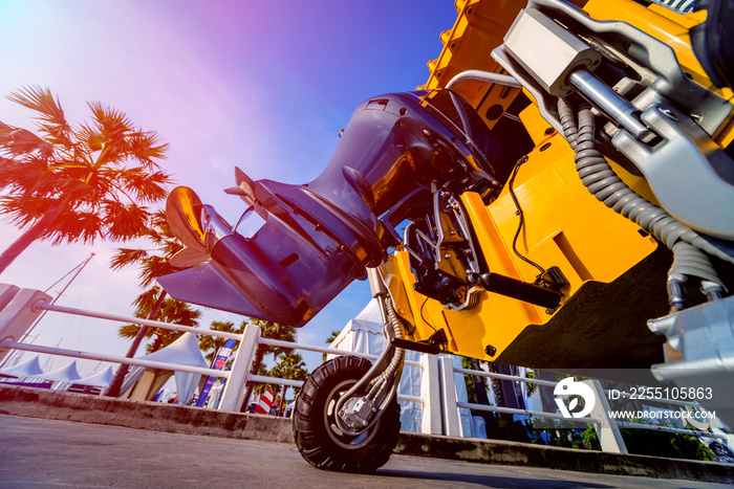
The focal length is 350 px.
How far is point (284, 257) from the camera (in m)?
1.366
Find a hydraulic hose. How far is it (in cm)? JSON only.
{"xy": [393, 360], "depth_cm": 154.2}
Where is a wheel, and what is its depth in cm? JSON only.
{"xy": [326, 428], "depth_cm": 144.9}
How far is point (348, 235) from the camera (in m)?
1.397
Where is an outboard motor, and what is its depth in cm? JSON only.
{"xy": [331, 209], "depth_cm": 142.9}
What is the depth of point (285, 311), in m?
1.271
